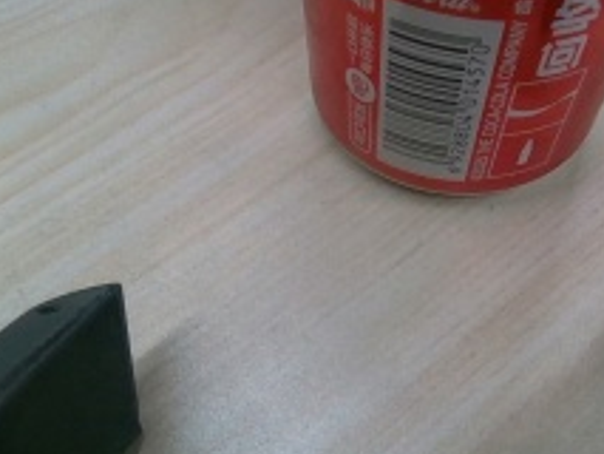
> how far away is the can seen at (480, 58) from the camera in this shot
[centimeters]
Around 8.5 centimeters.
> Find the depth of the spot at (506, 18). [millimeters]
Around 79 millimeters.
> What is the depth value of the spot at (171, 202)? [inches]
Around 4.7 inches.
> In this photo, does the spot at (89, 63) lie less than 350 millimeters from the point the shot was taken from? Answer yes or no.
Yes.
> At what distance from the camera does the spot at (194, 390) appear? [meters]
Around 0.101 meters.
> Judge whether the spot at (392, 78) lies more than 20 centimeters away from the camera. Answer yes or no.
No.
